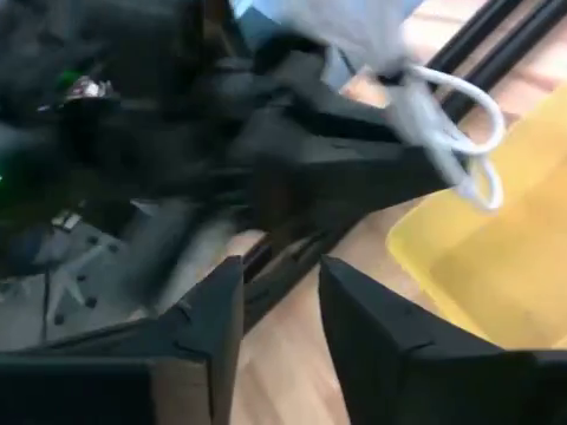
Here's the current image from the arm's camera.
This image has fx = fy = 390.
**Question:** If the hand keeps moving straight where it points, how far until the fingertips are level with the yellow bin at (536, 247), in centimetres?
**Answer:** About 17.1 centimetres along the axis.

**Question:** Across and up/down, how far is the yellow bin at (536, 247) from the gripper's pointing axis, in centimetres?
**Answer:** The gripper should go 21.1 centimetres to the right and 7.2 centimetres down.

